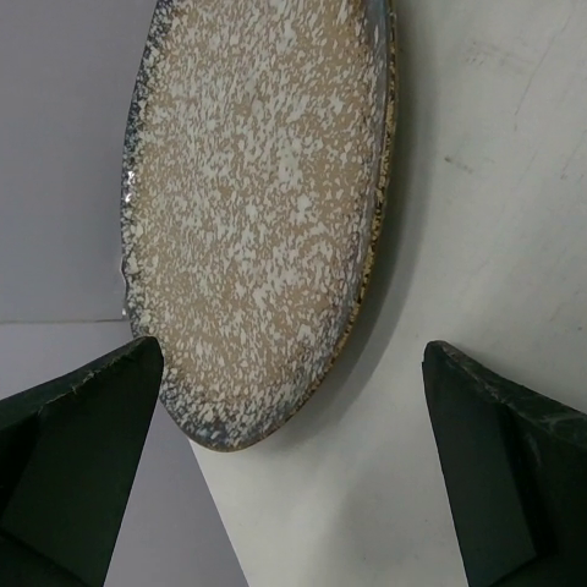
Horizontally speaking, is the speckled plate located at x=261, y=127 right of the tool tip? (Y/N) N.
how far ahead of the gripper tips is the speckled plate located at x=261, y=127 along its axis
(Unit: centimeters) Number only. 12.6
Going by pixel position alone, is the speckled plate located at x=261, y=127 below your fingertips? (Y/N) N.
